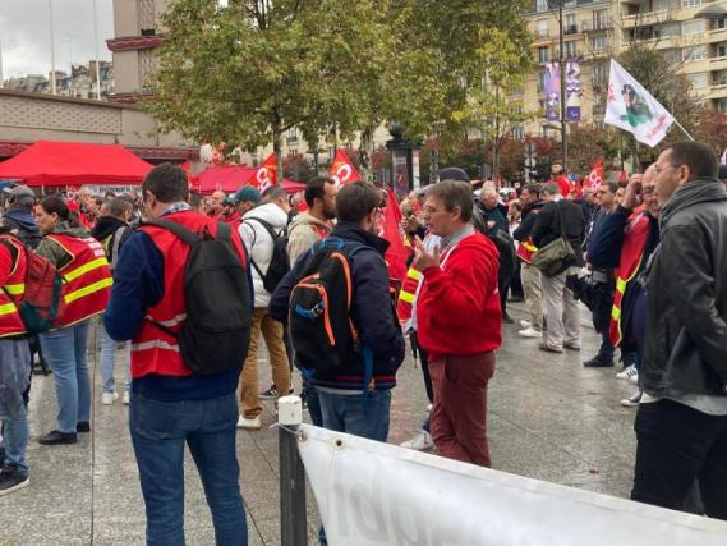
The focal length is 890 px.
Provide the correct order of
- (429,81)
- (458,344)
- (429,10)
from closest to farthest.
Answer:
(458,344), (429,81), (429,10)

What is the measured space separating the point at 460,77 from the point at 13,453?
33229mm

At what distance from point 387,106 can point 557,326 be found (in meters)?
16.1

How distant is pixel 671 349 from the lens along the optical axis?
347cm

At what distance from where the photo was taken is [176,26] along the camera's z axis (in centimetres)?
2085

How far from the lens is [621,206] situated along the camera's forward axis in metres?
5.33

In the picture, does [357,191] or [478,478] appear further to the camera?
[357,191]

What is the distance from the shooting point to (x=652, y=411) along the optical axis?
11.6 ft

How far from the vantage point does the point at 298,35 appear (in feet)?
65.8

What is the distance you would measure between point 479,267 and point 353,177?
6.20 metres

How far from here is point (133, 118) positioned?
3772cm

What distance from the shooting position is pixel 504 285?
8668 mm

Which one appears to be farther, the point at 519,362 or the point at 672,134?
the point at 672,134

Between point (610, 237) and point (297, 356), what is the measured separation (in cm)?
254

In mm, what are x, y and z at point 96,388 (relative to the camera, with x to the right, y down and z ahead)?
(-2613, 1126, 8625)

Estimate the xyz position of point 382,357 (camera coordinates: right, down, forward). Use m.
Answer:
(0.09, 0.39, 4.09)

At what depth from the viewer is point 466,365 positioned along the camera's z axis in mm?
4667

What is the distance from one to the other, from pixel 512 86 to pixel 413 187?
1434 centimetres

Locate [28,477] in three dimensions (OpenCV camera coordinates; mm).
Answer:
(-2175, 1329, 5703)

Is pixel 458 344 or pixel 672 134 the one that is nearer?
pixel 458 344

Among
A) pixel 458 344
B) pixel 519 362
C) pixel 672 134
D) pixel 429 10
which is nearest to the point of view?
pixel 458 344

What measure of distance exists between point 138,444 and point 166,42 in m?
19.4

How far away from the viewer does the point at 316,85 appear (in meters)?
20.5
